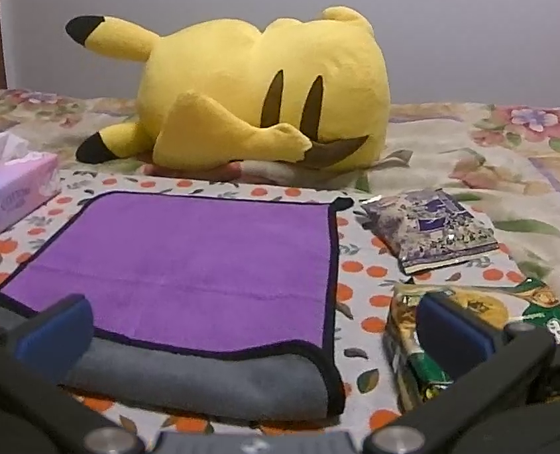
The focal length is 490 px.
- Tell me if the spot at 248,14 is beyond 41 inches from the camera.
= yes
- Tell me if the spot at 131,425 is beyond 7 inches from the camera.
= yes
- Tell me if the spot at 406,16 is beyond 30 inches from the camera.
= yes
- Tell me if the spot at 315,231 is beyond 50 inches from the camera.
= no
